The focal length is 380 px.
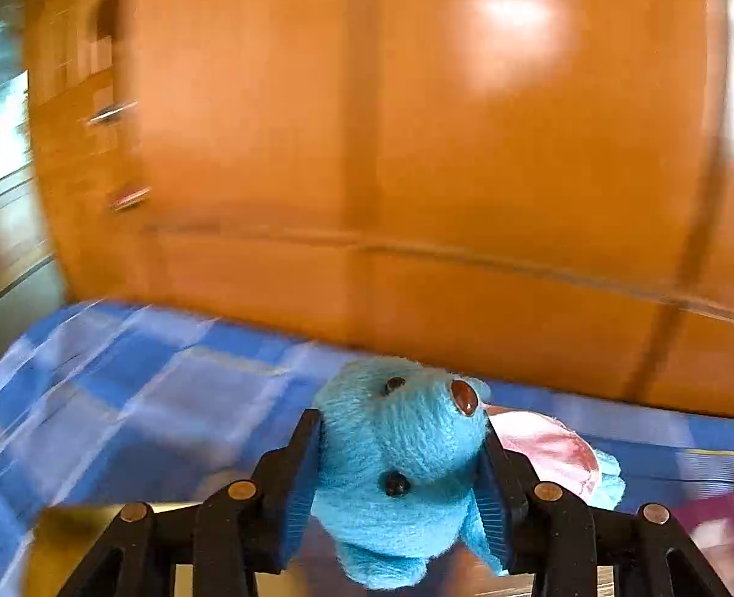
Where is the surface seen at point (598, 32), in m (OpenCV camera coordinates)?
(0.208, -0.256, 0.235)

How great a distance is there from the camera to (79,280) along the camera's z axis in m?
1.396

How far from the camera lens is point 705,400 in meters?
0.357

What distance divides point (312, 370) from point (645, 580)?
451mm

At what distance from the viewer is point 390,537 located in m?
0.093

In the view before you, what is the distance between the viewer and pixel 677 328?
1.113ft

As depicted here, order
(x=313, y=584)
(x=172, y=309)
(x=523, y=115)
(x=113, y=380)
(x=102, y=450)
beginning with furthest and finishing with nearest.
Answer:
(x=172, y=309) → (x=113, y=380) → (x=102, y=450) → (x=523, y=115) → (x=313, y=584)

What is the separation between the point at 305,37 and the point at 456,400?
1.320ft

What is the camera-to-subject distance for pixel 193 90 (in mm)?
404

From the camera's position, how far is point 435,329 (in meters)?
0.463

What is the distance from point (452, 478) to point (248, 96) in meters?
0.449

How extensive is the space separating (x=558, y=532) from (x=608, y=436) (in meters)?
0.396

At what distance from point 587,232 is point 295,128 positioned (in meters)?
0.338

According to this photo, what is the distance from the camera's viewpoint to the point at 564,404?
0.399 m

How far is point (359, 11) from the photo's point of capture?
0.303 meters

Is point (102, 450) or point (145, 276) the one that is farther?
point (145, 276)

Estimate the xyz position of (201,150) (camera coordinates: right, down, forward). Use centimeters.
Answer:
(-22.5, -20.1, 44.6)

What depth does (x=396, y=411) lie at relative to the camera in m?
0.100

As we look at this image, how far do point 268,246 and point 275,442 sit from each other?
0.825 feet

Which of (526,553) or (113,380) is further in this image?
(113,380)

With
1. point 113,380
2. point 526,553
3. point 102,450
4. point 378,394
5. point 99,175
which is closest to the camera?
point 526,553

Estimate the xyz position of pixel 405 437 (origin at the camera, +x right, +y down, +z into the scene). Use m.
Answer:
(0.010, 0.037, 0.095)

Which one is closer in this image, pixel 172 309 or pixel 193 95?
pixel 193 95
